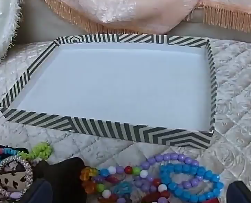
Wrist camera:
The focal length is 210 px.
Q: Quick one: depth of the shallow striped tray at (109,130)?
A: 262 mm
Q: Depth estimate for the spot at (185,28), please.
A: 449 mm
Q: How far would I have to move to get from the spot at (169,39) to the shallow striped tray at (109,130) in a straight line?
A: 230 mm
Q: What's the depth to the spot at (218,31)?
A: 433 mm
